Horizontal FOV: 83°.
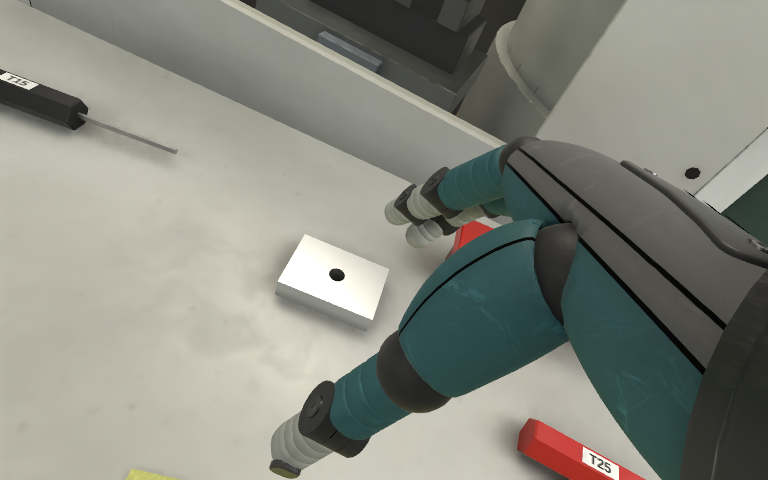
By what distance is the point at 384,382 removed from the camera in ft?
0.305

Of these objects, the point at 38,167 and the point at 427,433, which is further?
the point at 38,167

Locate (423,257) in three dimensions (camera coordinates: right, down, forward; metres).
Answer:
(0.034, 0.015, 0.380)

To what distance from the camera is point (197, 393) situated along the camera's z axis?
25.0 cm

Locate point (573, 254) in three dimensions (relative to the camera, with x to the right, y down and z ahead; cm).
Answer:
(3.2, 0.2, 7.3)

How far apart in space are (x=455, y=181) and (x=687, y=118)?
41.5 centimetres

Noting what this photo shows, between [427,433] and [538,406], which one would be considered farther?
[538,406]

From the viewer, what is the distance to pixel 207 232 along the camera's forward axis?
32.6cm

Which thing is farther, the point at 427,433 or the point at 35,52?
the point at 35,52

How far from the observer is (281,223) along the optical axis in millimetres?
355

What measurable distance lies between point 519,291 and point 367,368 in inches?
1.66

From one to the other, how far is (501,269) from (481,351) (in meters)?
0.016

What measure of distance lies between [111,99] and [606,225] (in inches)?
17.41

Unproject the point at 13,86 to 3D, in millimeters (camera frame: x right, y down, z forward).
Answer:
(-282, -117, 333)

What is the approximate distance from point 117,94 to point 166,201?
0.143m

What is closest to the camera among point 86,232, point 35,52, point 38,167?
point 86,232

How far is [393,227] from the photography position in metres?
0.394

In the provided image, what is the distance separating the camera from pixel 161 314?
27.4 cm

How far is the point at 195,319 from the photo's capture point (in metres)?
0.279

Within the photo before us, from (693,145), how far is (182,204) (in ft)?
1.592

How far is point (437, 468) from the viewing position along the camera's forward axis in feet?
0.865

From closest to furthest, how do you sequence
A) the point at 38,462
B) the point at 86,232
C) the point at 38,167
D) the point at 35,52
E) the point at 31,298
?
the point at 38,462 → the point at 31,298 → the point at 86,232 → the point at 38,167 → the point at 35,52

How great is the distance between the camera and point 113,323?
0.261 metres
